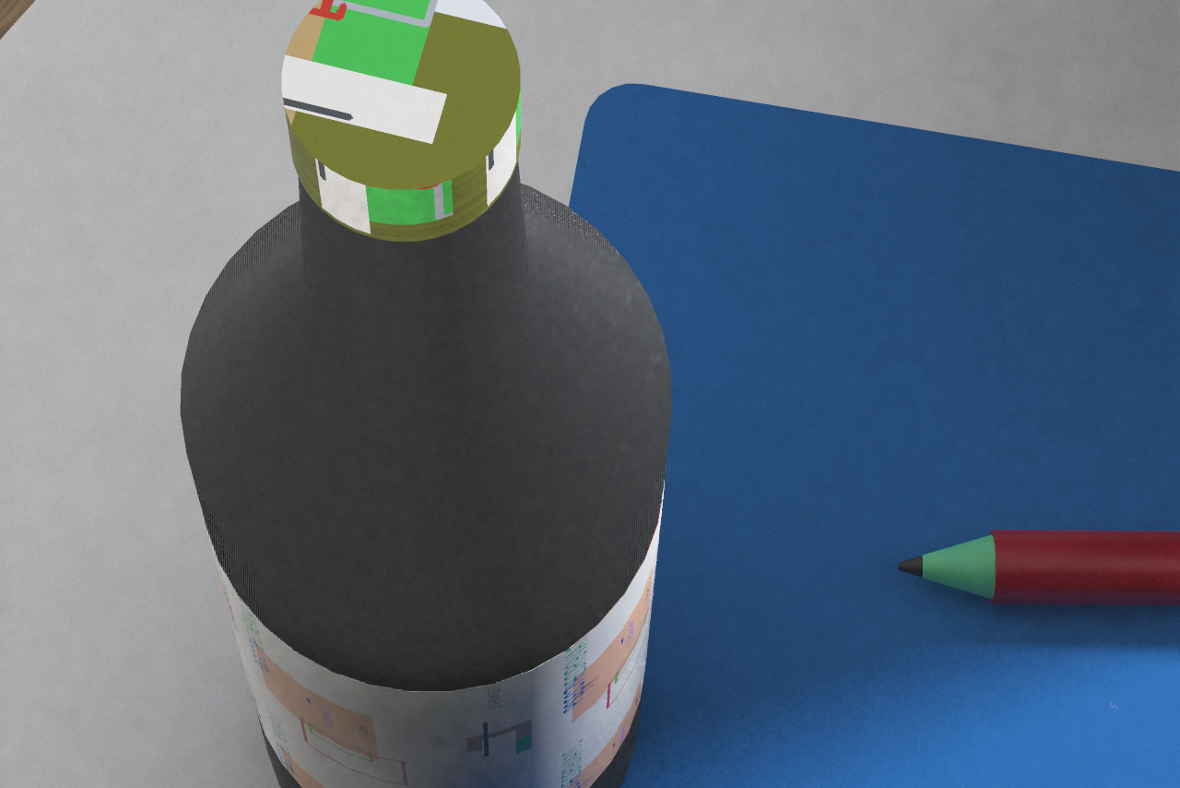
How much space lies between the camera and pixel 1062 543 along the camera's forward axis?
29.32 inches

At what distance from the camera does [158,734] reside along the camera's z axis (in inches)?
29.30

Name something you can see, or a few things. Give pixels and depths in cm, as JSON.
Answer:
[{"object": "bottle", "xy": [429, 431], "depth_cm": 52.7}]

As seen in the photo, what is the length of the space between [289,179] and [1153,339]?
0.608 feet

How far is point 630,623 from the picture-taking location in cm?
62.4

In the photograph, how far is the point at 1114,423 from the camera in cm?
76.9

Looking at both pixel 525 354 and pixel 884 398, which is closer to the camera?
pixel 525 354

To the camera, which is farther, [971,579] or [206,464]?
[971,579]

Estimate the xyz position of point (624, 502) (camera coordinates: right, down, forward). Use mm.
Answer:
(5, 16, 561)

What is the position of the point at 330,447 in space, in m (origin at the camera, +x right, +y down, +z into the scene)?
(-0.037, 0.008, 0.534)

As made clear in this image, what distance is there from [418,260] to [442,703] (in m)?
0.135

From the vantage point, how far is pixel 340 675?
0.594 meters

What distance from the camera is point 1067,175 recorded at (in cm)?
78.8

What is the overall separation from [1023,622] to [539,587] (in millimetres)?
219

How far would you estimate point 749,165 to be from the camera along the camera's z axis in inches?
31.01

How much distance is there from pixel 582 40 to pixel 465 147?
341mm

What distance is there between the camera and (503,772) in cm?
65.0

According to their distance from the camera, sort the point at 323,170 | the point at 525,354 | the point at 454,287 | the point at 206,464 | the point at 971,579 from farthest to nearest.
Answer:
the point at 971,579 → the point at 206,464 → the point at 525,354 → the point at 454,287 → the point at 323,170
